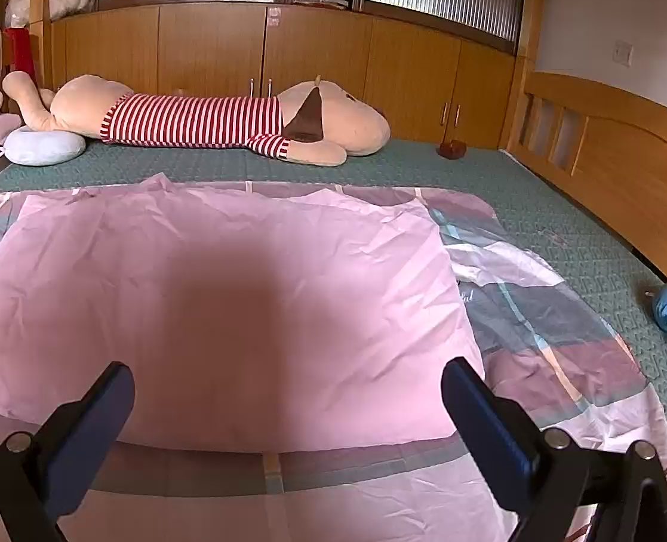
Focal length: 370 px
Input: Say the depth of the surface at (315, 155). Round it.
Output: 0.96 m.
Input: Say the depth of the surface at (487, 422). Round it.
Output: 0.08 m.
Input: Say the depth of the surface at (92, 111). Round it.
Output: 0.82 m.
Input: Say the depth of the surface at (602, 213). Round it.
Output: 0.98 m.
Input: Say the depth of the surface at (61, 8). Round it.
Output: 0.79 m.
